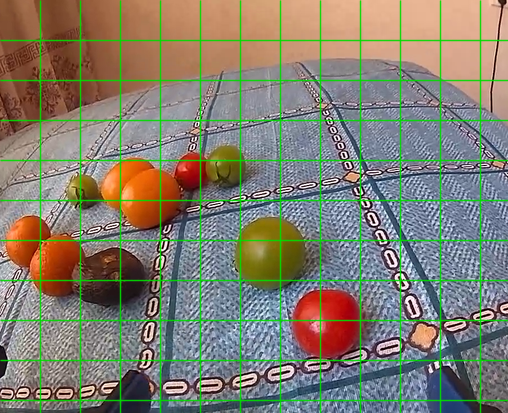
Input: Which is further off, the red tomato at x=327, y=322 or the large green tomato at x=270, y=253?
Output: the large green tomato
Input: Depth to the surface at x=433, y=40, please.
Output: ~1.021m
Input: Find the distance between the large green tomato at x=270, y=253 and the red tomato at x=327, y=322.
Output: ~0.042m
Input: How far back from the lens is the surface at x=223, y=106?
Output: ~0.378m
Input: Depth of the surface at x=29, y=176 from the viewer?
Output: ~0.340m
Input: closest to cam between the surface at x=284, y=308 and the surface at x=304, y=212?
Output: the surface at x=284, y=308
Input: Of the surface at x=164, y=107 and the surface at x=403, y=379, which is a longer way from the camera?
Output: the surface at x=164, y=107
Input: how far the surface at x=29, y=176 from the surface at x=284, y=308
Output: ~0.348m
